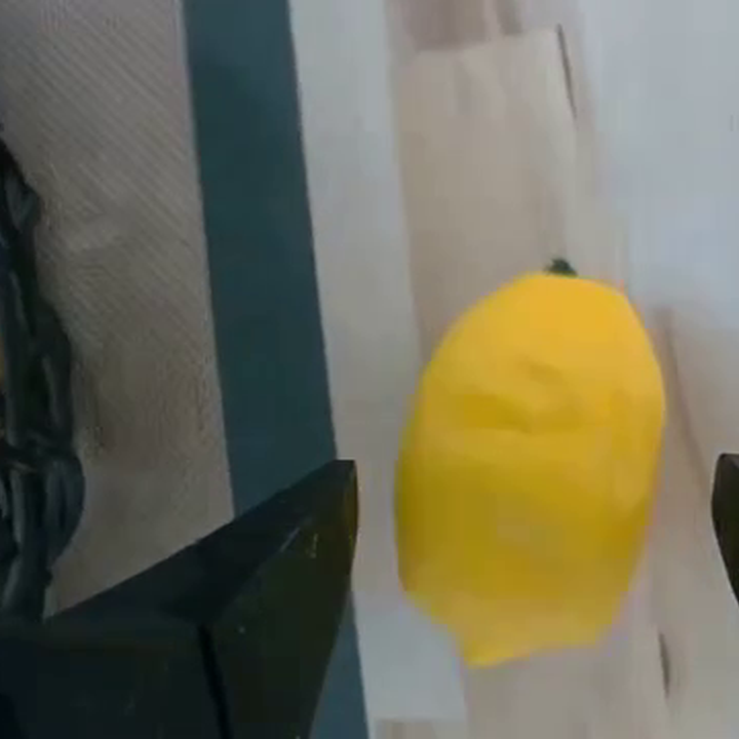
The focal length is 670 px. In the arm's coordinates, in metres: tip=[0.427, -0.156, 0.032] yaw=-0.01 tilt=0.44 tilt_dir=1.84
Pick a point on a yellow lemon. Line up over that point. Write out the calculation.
Yellow lemon: at (530, 462)
Where the gripper would land: (535, 488)
Error right in the picture ≈ 0.000 m
Error up in the picture ≈ 0.004 m
Picture right, in the arm's axes = (cos(yaw), sin(yaw)) = (cos(-0.01), sin(-0.01)) = (1.000, -0.010)
Picture up, in the arm's axes = (-sin(yaw), cos(yaw)) = (0.010, 1.000)
Move = error right · picture right + error up · picture up = 0.000 · (1.000, -0.010) + 0.004 · (0.010, 1.000) = (0.000, 0.004) m
Target = tip + move = (0.427, -0.156) + (0.000, 0.004) = (0.427, -0.152) m
Length of the move = √(0.000² + 0.004²) = 0.004 m
Already lined up (within 0.02 m)? 0.004 < 0.02, so yes
